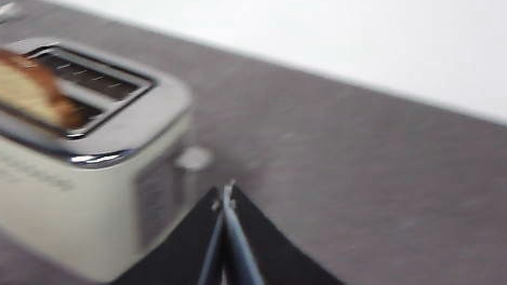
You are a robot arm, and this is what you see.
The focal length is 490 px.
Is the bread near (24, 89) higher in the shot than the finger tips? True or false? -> true
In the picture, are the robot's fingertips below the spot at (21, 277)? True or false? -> false
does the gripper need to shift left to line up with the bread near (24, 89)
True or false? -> true
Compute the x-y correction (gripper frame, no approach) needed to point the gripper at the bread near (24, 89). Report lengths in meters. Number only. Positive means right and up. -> (-0.179, -0.073)
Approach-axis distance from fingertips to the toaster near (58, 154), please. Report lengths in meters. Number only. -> 0.263
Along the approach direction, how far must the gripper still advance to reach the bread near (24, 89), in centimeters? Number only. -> 30.9
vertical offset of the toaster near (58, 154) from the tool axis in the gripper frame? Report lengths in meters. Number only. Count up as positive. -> -0.116
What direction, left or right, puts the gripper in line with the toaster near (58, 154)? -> left
